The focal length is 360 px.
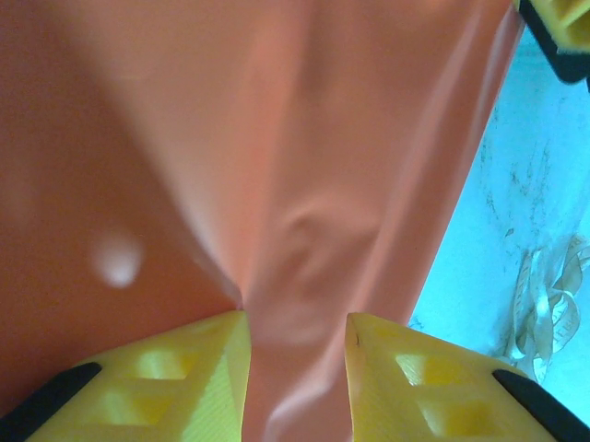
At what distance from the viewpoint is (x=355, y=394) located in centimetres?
8.3

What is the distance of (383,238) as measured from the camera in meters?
0.123

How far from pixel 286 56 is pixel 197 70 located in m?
0.022

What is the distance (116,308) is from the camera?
2.67 inches

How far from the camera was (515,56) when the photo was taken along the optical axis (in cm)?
15.5

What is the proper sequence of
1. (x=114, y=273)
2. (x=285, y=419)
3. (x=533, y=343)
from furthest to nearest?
(x=533, y=343), (x=285, y=419), (x=114, y=273)

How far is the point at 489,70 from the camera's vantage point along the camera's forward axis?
13.8cm

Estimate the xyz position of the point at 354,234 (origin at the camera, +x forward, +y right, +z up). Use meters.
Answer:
(0.113, 0.019, -0.005)

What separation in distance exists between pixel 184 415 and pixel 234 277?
0.037 metres

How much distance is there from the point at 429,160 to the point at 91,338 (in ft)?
0.388

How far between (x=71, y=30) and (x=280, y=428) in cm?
11.3

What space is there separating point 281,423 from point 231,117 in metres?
0.092

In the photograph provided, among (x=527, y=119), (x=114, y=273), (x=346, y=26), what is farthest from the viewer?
(x=527, y=119)

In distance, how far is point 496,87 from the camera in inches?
5.73

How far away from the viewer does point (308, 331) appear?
0.357 ft

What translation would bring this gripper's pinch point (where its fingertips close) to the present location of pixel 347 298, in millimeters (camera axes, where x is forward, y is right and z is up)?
(22, 16, 4)

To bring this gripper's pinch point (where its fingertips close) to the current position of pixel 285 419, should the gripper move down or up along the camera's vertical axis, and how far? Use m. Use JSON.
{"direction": "down", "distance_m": 0.033}

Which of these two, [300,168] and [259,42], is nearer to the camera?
[259,42]

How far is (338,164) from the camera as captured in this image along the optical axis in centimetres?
10.1

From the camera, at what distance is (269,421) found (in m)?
0.107

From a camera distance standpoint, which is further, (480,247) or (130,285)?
(480,247)

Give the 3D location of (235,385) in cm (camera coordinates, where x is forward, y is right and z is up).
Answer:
(8.1, -1.3, -3.8)

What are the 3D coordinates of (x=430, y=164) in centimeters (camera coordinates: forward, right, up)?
(13.4, 5.1, 2.0)

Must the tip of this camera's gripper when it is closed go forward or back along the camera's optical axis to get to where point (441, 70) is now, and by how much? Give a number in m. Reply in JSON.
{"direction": "forward", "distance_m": 0.026}

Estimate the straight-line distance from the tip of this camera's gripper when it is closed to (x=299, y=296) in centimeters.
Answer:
1.1

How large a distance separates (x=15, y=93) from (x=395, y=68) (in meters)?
0.094

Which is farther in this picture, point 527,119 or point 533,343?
point 533,343
